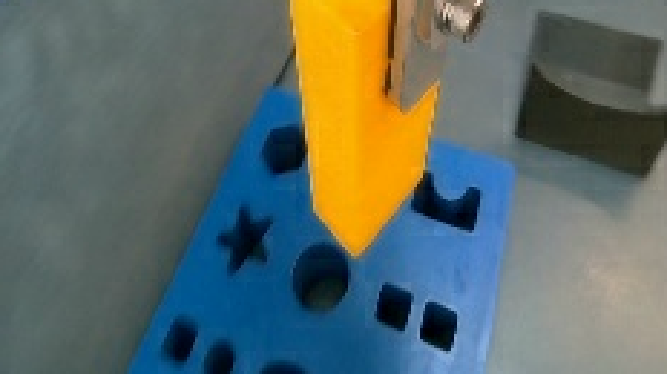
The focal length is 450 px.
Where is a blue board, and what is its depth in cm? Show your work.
Location: (297, 369)
Edges: (180, 268), (484, 364)
Span in pixels = √((484 − 180)² + (364 − 268)²) = 319 px
Real span ≈ 22.6 cm
Distance from the camera = focal length × real span ÷ span in pixels = 450 × 22.6 ÷ 319 = 31.9 cm
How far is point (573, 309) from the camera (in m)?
0.356
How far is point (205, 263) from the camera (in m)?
0.342
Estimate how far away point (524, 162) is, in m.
0.422
